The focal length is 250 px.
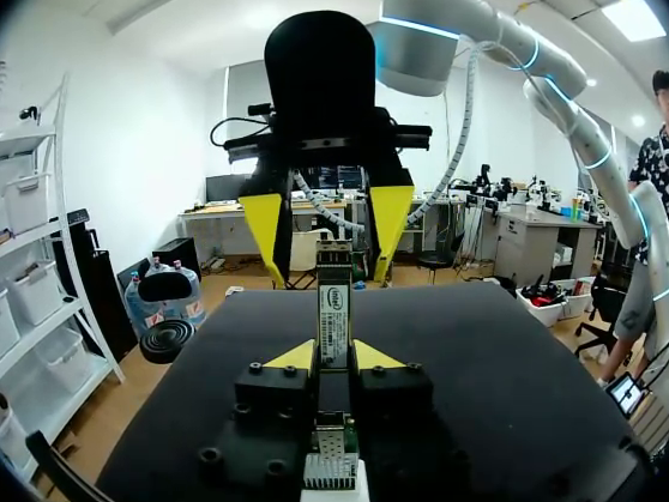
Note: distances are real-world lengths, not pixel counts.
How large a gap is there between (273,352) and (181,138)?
9.528ft

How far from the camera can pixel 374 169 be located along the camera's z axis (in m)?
0.147

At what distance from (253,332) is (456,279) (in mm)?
2298

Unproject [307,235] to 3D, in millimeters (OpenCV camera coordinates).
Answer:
(-172, -100, 1607)

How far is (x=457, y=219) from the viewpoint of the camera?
7.770 ft

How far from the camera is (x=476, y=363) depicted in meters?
0.316

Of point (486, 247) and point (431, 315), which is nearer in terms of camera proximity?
point (431, 315)

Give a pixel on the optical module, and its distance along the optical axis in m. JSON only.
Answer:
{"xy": [332, 308], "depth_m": 0.104}

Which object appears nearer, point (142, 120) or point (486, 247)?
point (142, 120)

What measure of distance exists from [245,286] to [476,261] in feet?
8.367

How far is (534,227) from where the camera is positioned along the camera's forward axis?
138.9 centimetres

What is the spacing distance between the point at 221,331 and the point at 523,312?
620 millimetres

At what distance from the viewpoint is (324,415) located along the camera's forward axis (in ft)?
0.377

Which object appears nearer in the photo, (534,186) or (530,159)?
(534,186)

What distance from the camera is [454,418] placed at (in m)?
0.232

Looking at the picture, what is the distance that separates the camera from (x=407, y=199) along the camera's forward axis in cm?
13.9

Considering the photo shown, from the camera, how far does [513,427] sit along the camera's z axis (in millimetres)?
190

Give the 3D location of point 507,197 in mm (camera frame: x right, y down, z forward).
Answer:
(1519, -467, 1798)
